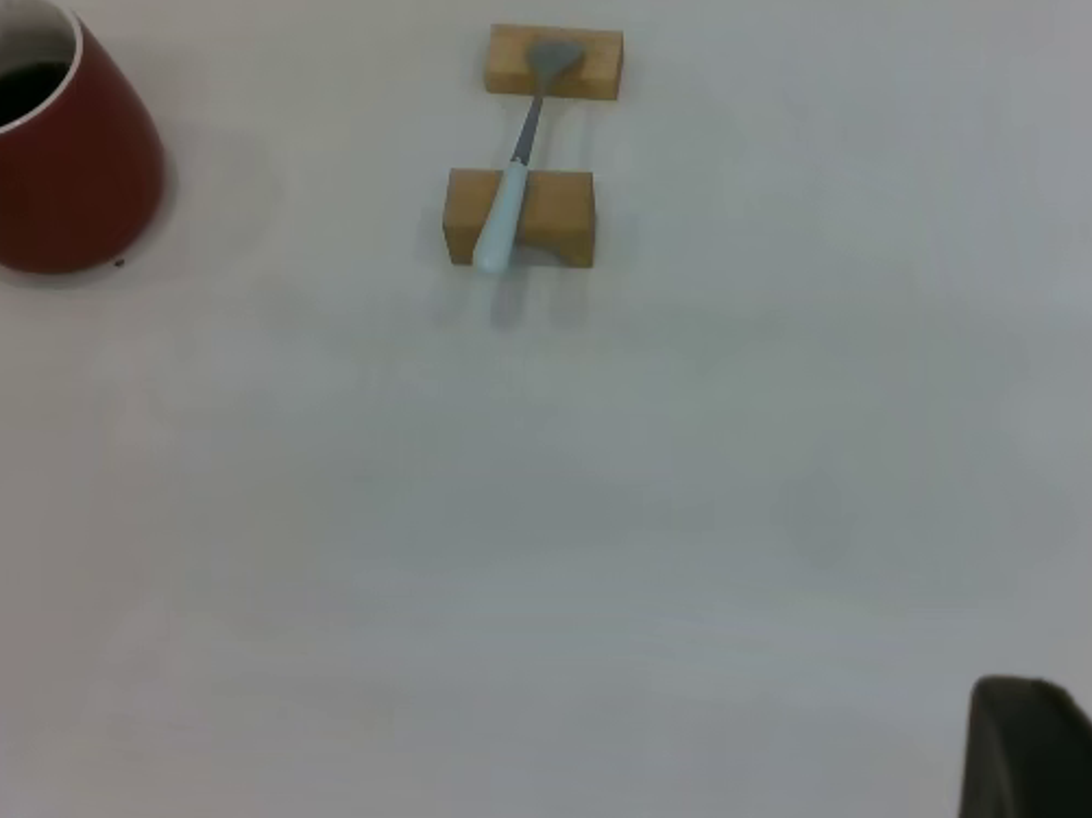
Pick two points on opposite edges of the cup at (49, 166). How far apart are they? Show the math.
Actual size ≈ 10.9 cm
Opposite edges: (49, 1), (49, 273)
Size in the image = 273 - 1 = 272 px
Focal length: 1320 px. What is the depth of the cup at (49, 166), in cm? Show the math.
Distance from the camera = focal length · actual size / size in the image = 1320 · 10.9 / 272 = 52.9 cm
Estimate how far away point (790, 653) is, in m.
0.480
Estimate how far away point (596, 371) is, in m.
0.538
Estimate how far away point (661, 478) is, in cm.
51.4
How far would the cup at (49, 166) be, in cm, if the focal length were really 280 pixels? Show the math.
Distance from the camera = focal length · actual size / size in the image = 280 · 10.9 / 272 = 11.2 cm
